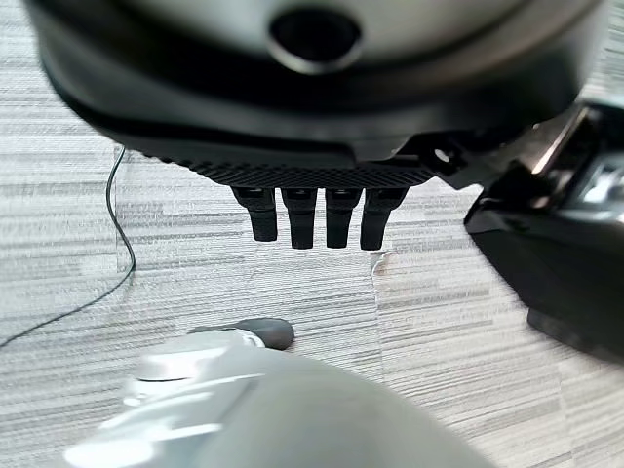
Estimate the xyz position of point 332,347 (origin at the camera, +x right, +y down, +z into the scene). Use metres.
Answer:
(0.013, 0.203, 0.588)

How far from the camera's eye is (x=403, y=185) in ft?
0.29

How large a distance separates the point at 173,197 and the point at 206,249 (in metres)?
0.11

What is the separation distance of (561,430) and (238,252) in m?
0.85

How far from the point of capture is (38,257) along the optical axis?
49.5cm

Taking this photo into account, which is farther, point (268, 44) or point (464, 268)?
point (464, 268)

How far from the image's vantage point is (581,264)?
0.06 meters

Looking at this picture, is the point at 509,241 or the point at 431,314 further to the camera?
the point at 431,314

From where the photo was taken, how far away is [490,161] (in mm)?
63

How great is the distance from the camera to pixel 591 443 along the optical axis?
720 mm

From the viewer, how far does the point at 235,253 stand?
565 millimetres

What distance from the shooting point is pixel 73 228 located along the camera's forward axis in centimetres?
51.1

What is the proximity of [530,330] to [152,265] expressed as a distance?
2.736ft

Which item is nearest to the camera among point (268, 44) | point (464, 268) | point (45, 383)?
point (268, 44)

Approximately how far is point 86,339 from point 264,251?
0.33m

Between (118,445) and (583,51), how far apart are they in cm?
24.0

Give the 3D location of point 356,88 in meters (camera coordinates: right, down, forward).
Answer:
(0.005, -0.025, 0.048)

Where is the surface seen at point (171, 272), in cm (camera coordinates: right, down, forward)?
(-28.1, 4.9, 53.8)

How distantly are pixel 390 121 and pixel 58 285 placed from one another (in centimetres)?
64.8

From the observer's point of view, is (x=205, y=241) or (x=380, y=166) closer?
(x=380, y=166)

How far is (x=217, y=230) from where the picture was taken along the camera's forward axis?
562 millimetres

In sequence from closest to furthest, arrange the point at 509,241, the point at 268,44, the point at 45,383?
the point at 268,44 → the point at 509,241 → the point at 45,383

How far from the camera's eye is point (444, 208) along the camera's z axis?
67.7 centimetres
